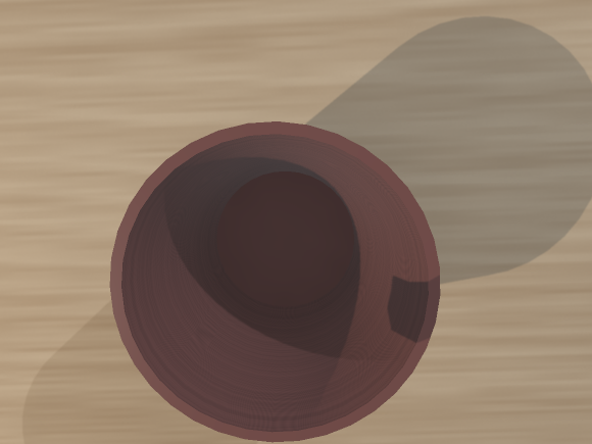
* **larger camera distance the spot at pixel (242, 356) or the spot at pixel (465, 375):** The spot at pixel (465, 375).
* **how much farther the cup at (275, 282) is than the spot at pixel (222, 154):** 67 mm.
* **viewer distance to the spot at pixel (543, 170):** 209 mm.
